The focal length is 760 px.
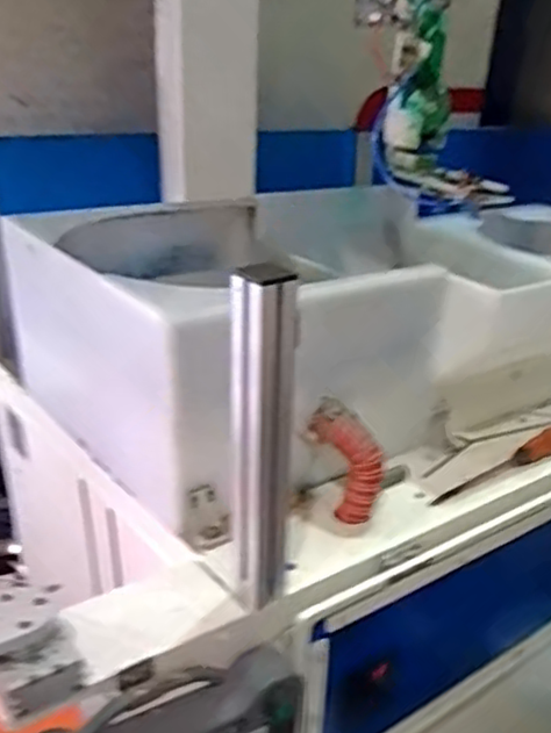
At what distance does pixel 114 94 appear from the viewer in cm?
144.3

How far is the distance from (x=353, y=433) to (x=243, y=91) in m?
0.706

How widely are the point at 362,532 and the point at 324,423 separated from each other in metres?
0.139

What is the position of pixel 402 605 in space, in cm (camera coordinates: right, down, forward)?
(15.1, 28.5, 86.6)

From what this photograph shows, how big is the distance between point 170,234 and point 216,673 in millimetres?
738

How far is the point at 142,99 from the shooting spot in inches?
57.52

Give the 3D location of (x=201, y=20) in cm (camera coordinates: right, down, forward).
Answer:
(-10.9, -52.8, 127.3)

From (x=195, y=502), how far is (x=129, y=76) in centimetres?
88.4

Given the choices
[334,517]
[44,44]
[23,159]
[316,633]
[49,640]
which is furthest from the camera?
[44,44]

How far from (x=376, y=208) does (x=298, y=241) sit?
0.185 meters

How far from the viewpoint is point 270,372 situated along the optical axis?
675mm

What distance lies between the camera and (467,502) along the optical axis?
946mm

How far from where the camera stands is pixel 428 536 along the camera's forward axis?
0.891 metres

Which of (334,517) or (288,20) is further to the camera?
(288,20)

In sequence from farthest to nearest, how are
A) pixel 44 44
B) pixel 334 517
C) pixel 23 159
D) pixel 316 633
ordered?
pixel 44 44
pixel 23 159
pixel 334 517
pixel 316 633

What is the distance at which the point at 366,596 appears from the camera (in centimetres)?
82.0

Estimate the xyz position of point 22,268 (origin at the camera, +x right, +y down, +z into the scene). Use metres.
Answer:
(-0.320, -0.119, 1.033)

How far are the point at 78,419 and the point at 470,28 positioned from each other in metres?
1.253

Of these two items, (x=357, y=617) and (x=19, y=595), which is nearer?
(x=19, y=595)

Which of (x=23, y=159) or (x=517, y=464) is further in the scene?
(x=23, y=159)

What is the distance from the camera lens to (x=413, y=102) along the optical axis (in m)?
1.274

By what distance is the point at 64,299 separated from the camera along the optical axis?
109.4cm

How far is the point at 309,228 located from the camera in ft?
4.913
